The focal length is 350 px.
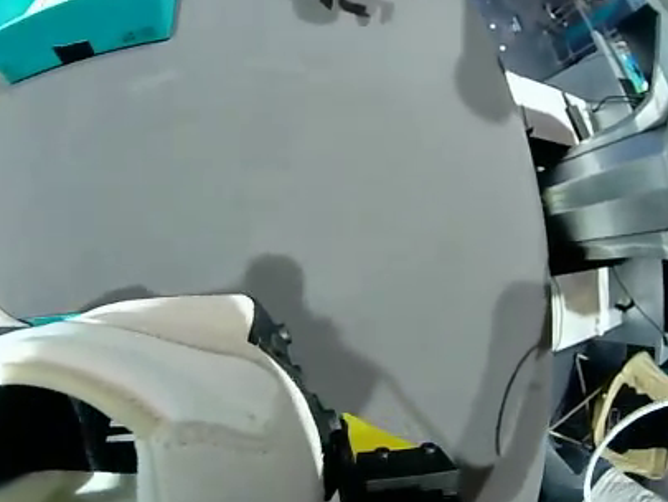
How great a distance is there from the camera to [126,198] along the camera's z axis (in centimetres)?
38.6

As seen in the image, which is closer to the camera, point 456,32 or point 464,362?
point 464,362

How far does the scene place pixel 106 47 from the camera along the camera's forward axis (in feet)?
1.242

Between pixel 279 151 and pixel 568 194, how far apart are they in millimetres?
749

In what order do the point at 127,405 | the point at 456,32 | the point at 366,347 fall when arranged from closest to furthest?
the point at 127,405, the point at 366,347, the point at 456,32

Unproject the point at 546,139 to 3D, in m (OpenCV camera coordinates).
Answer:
(0.639, -0.352, 0.877)

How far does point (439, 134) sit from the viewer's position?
51.2 centimetres

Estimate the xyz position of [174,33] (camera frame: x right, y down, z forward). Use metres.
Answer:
(-0.239, -0.344, 0.423)

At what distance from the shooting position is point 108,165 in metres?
0.383

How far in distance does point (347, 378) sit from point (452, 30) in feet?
2.141

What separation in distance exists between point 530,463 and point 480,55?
0.791m

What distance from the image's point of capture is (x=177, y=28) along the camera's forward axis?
1.396ft

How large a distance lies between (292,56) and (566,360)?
182.2 cm

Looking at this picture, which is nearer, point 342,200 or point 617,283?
point 342,200

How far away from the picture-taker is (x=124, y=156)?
390mm

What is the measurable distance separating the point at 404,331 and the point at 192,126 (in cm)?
39.8

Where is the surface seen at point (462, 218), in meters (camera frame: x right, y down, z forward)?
(0.194, -0.052, 0.504)

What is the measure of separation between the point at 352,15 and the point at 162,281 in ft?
1.696

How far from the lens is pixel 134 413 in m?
0.060

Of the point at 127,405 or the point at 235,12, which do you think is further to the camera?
the point at 235,12

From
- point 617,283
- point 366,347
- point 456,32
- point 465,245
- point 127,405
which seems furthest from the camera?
point 617,283

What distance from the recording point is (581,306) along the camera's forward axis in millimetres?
845

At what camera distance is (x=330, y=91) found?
47.4cm
